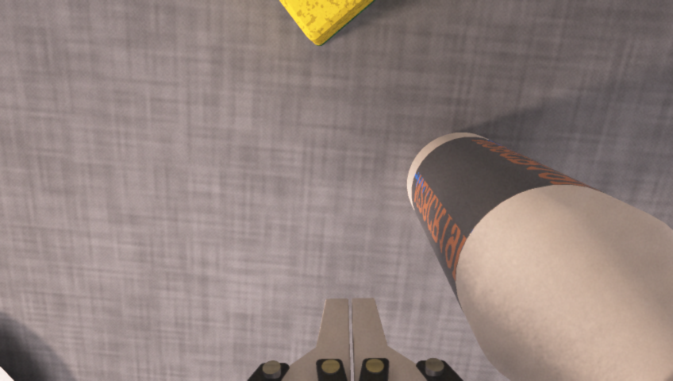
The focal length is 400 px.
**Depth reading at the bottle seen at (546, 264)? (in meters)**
about 0.081 meters

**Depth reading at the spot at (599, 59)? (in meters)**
about 0.184 meters

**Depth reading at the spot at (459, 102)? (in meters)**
about 0.192 meters

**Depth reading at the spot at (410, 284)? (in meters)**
about 0.219 meters

